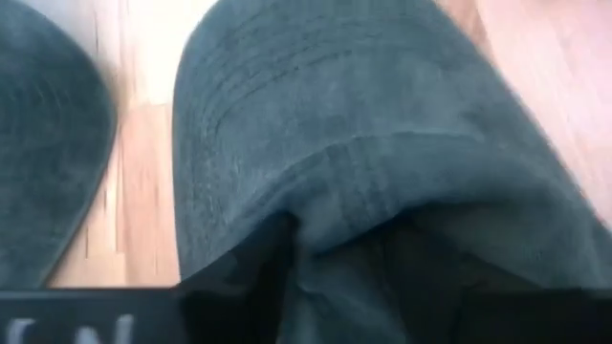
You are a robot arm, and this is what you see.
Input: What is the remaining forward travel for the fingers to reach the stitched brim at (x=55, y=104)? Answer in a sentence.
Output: Along the gripper's pointing direction, the stitched brim at (x=55, y=104) lies ahead of the fingertips by 5.4cm.
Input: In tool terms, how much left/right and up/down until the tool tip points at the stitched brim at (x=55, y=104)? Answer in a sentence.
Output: In the wrist camera view, aligning the jaws with the stitched brim at (x=55, y=104) takes a move of 13.2cm to the left and 3.7cm up.
